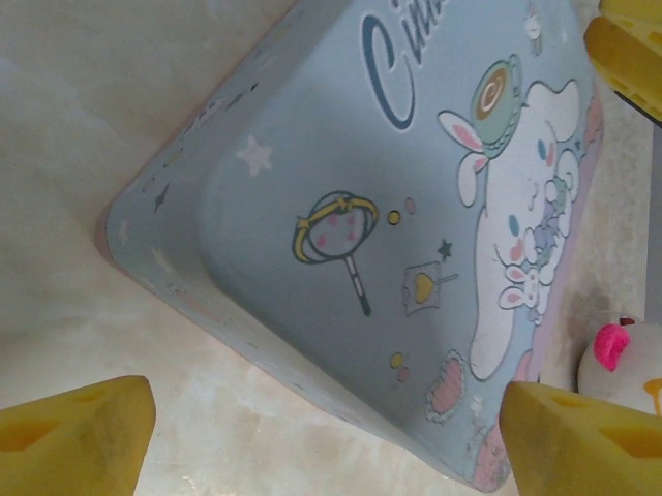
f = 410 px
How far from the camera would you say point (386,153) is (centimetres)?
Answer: about 8.6 centimeters
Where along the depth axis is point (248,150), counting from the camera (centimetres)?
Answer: about 6.6 centimeters
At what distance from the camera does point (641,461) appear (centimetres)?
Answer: about 6.0 centimeters
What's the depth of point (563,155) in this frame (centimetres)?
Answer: about 15.4 centimeters
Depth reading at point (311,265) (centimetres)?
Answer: about 7.3 centimeters
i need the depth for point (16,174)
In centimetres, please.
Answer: about 10.4 centimeters
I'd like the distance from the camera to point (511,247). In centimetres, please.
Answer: about 12.6 centimeters
